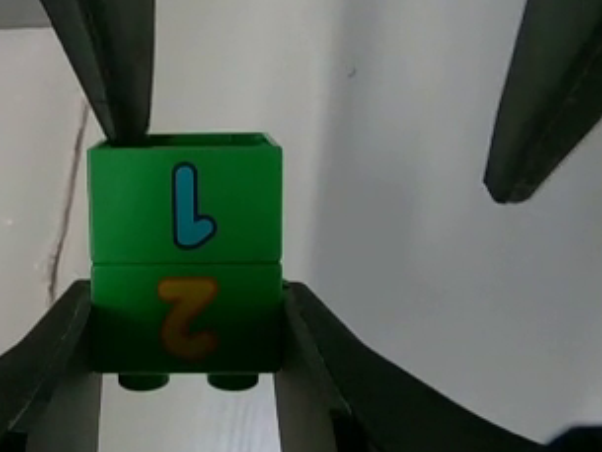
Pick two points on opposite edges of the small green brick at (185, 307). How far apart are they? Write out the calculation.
Physical size ≈ 1.9 cm
Endpoints: (185, 265), (185, 372)
Apparent size = 372 − 265 = 107 px
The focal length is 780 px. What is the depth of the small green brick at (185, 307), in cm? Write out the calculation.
Depth = focal length × physical size ÷ apparent size = 780 × 1.9 ÷ 107 = 13.9 cm
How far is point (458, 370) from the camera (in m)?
0.290
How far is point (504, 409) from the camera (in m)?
0.280
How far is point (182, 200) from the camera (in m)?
0.129
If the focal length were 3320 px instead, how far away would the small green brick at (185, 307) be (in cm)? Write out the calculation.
Depth = focal length × physical size ÷ apparent size = 3320 × 1.9 ÷ 107 = 59.0 cm
